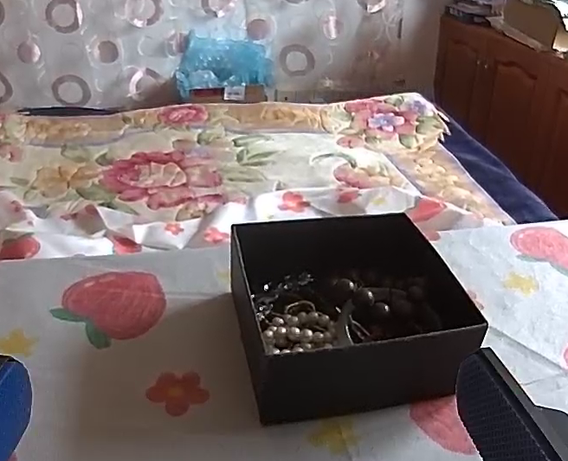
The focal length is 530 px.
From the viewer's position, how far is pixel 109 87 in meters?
2.03

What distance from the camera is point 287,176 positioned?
3.880ft

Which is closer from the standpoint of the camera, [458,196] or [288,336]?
[288,336]

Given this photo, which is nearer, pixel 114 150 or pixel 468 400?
pixel 468 400

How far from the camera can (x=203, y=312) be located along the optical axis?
36.3 centimetres

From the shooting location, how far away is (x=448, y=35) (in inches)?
85.84

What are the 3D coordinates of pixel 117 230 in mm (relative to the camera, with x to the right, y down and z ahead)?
(-297, 1, 922)

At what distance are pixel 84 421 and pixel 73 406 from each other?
0.044 ft

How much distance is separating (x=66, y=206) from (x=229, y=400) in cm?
84.0

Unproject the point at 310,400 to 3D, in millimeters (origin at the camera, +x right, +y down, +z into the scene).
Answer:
(15, 91, 277)

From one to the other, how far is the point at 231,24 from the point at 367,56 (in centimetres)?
60.1

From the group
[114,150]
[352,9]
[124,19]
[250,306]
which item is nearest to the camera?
[250,306]

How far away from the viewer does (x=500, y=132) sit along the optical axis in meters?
1.93

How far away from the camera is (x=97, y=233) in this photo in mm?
911

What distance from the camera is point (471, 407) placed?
101 millimetres

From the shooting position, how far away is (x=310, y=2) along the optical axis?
2.05 m

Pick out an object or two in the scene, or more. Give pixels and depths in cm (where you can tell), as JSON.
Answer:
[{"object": "floral blanket", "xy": [177, 163], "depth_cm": 121.9}, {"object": "pearl strand", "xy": [303, 321]}, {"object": "black open box", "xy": [355, 312], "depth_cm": 32.8}]

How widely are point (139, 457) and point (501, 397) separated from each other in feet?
0.73
